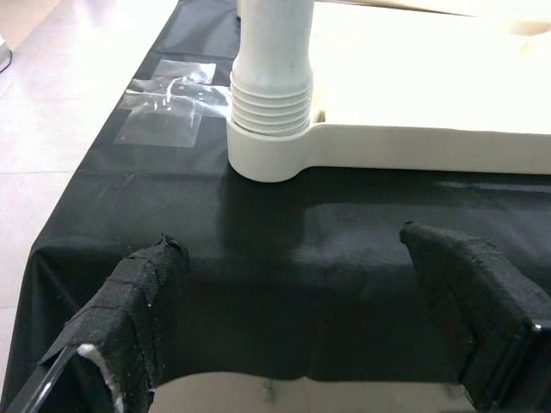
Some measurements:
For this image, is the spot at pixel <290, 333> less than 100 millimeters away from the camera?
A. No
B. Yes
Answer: A
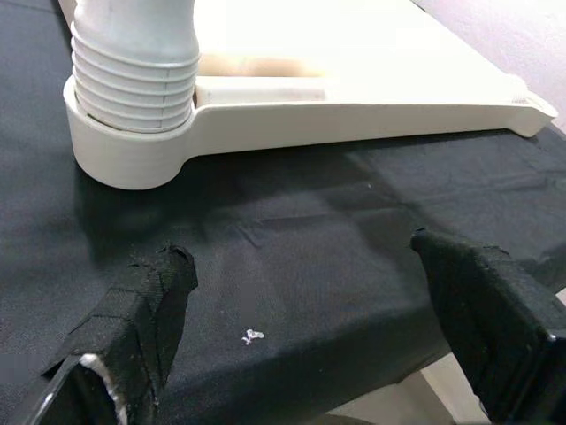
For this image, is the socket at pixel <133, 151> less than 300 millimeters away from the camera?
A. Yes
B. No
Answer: A
